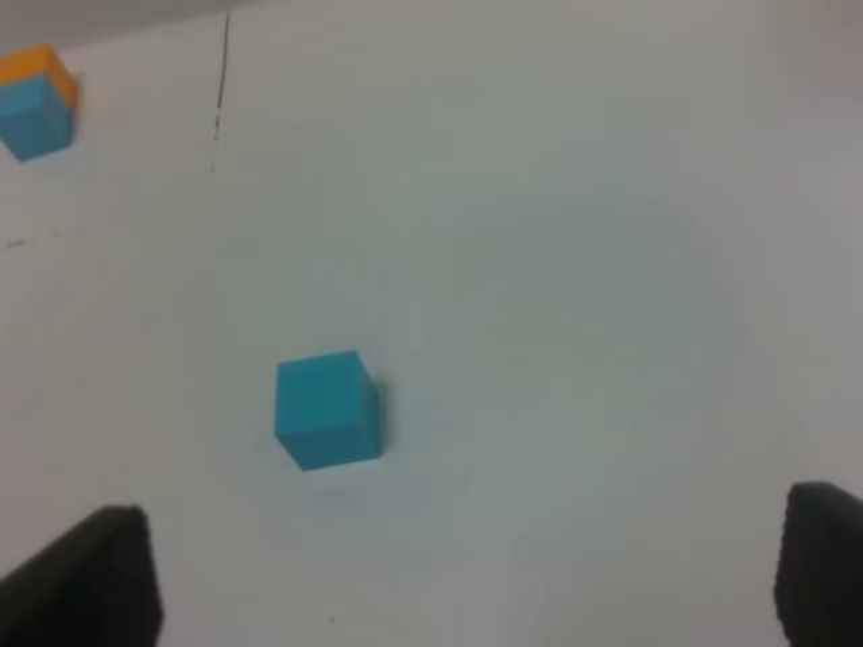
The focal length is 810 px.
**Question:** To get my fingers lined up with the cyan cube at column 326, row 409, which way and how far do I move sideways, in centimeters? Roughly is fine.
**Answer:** left 5 cm

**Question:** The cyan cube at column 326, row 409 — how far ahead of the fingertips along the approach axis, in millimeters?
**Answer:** 247 mm

